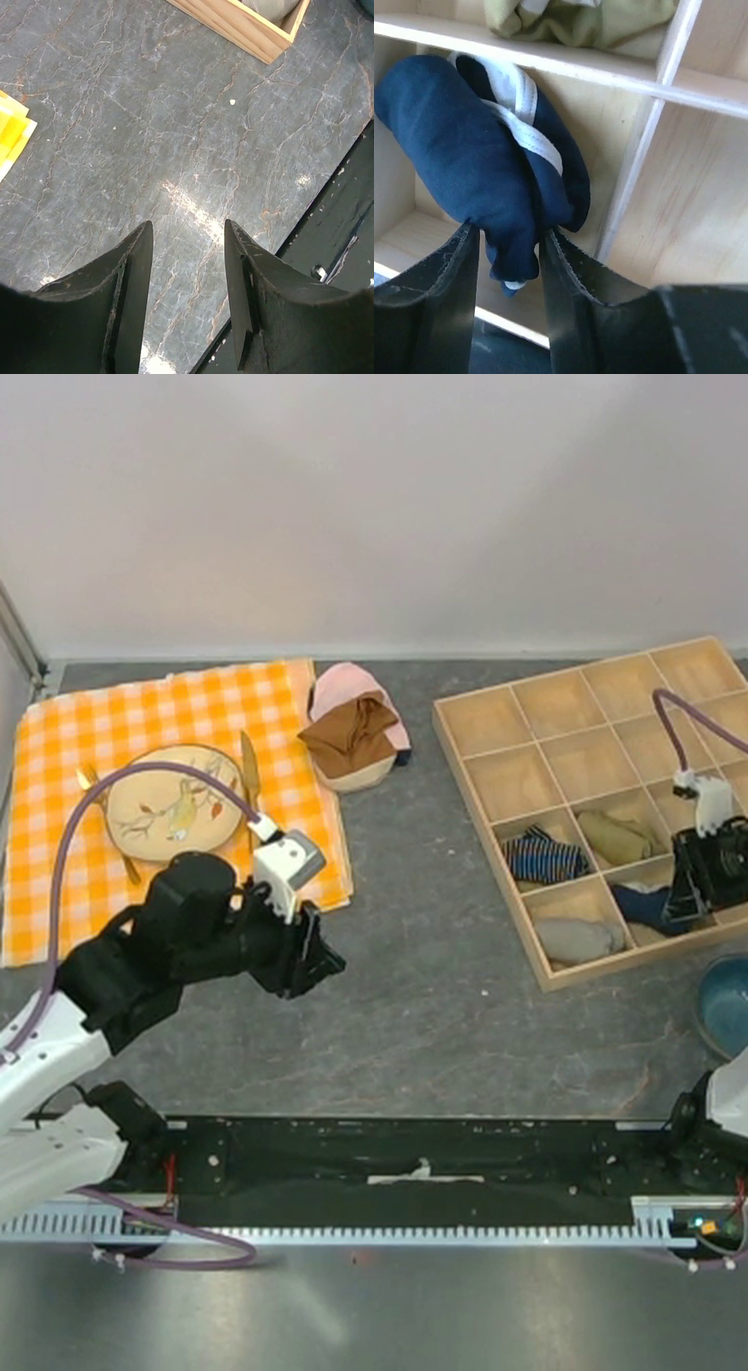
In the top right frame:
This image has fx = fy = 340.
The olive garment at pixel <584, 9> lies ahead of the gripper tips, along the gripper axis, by 0.04 m.
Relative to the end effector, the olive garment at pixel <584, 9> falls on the right.
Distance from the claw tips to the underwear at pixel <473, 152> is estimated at 0.04 m.
